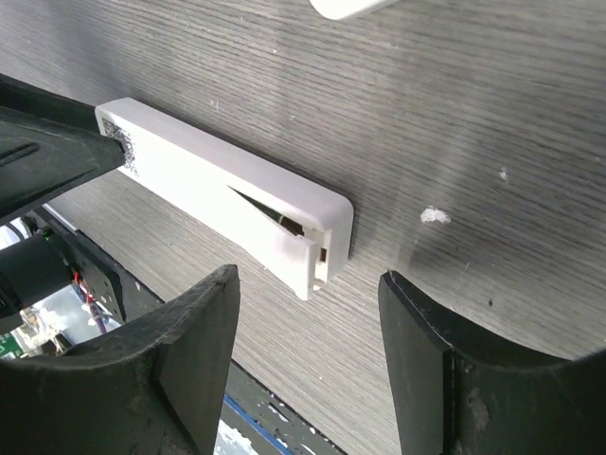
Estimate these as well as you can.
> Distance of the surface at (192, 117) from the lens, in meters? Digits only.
0.195
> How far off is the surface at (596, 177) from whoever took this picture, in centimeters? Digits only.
9.8
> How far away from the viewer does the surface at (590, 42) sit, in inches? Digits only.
3.4
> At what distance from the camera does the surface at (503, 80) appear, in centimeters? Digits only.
10.1
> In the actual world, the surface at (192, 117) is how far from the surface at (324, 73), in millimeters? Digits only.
84
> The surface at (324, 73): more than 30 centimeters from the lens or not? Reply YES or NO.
NO.
